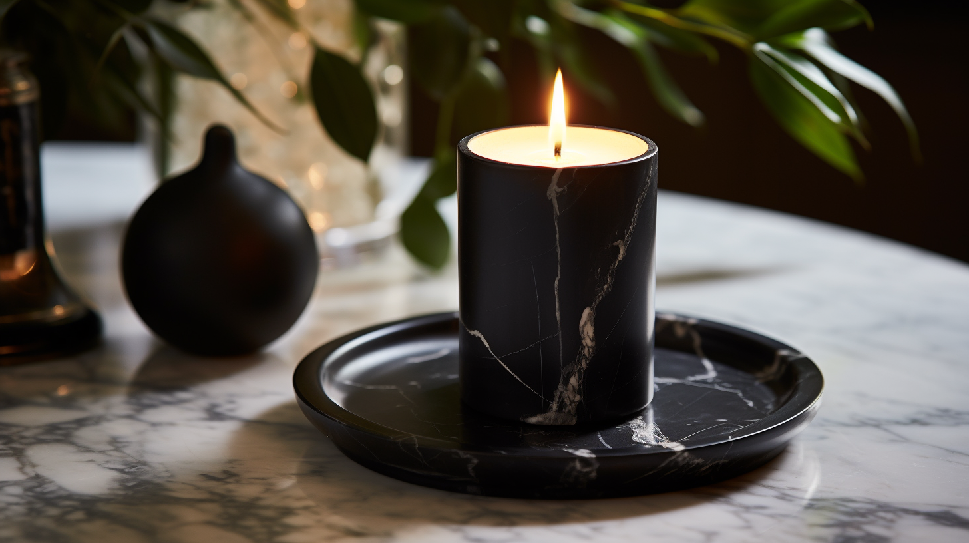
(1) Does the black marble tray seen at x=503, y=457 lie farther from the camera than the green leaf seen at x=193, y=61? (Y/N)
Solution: N
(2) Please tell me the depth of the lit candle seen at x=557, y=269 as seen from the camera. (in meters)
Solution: It's roughly 0.570 m from the lens.
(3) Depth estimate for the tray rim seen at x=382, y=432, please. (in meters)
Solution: It's 0.553 m away.
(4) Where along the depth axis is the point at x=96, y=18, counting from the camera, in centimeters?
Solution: Roughly 70.0 cm.
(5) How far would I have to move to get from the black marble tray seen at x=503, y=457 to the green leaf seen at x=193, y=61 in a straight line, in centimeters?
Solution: Best guess: 25.7 cm.
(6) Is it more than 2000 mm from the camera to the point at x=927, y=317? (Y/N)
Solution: N
